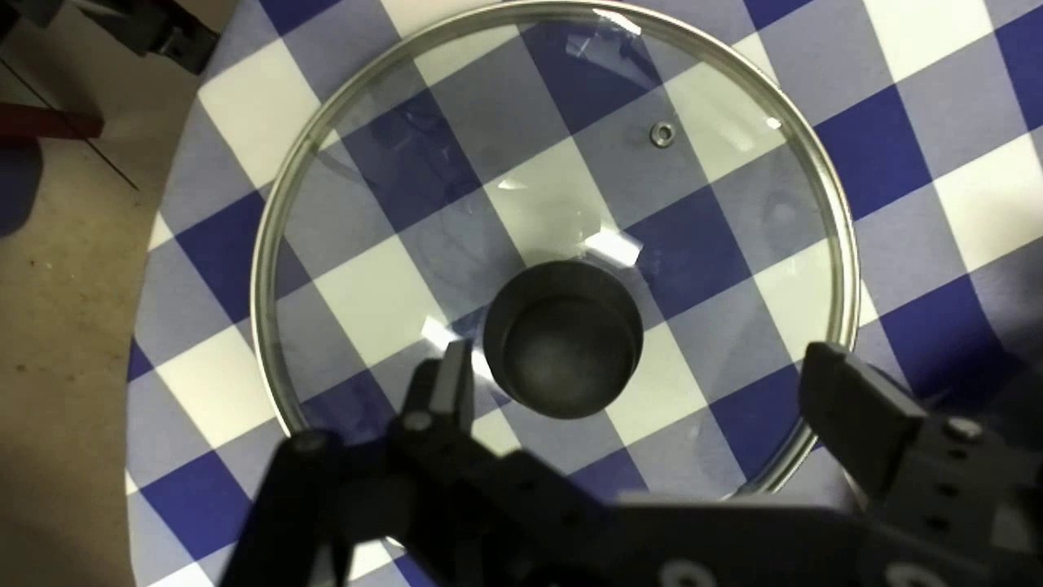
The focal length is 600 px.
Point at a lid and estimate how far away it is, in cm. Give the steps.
Position in the image: (559, 131)
Endpoints: (276, 180), (856, 301)
Size in the image = √((856 - 276)² + (301 - 180)²) = 592 px
Real size ≈ 23.5 cm
Distance = focal length · real size / size in the image = 600 · 23.5 / 592 = 23.8 cm
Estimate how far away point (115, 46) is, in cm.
82.9
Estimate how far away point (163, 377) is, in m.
0.254
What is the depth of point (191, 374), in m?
0.254
